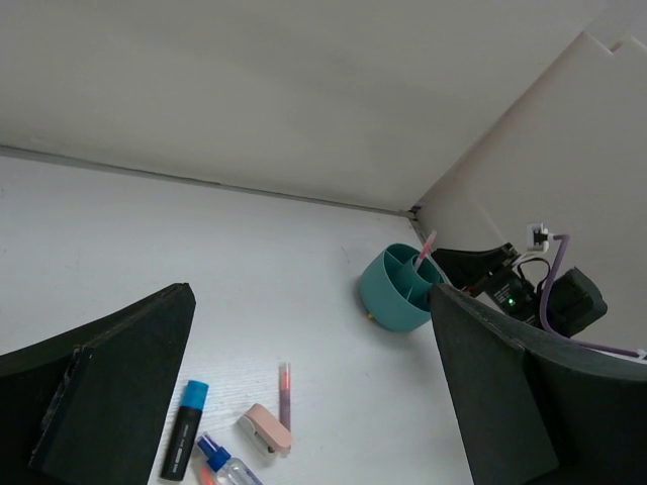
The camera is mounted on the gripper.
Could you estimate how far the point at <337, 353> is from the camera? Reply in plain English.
It's roughly 63.0 cm from the lens.
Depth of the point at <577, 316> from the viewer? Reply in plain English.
I'd estimate 52.6 cm.
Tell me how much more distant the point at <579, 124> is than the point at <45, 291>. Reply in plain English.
About 28.5 cm.
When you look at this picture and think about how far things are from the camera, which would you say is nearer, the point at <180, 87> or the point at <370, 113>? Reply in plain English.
That's the point at <180, 87>.
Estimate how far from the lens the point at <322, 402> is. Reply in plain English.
About 56.3 cm from the camera.
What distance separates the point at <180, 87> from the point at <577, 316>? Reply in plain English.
About 63.7 cm, straight-line.
